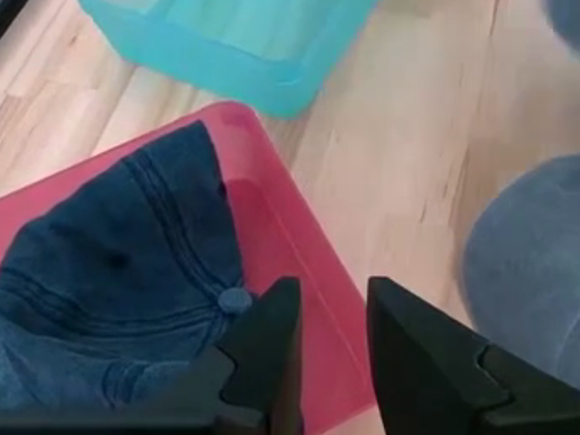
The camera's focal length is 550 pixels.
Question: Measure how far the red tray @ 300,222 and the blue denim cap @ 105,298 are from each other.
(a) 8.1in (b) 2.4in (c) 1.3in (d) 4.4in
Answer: (d) 4.4in

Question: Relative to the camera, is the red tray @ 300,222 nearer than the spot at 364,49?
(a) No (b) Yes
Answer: (b) Yes

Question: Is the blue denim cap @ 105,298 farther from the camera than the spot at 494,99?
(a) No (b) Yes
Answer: (a) No

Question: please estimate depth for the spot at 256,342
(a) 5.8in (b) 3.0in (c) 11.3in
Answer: (b) 3.0in

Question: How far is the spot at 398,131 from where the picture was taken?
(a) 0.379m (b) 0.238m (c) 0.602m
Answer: (a) 0.379m

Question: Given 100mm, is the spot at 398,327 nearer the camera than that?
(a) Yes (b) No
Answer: (a) Yes

